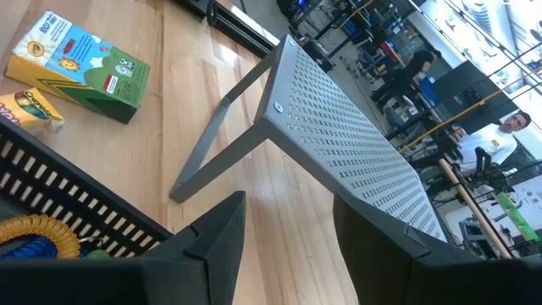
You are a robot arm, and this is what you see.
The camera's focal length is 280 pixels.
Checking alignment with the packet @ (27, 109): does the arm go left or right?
Left

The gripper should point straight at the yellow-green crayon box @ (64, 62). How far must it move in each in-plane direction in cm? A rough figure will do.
Left: 18cm, up: 5cm

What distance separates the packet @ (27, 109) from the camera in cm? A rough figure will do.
19cm

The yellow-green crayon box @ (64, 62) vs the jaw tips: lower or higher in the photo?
Higher

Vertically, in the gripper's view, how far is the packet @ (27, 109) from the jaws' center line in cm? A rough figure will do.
Up: 2cm

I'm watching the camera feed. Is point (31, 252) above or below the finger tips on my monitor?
Below

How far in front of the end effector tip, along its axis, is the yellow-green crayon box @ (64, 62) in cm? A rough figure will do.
15cm

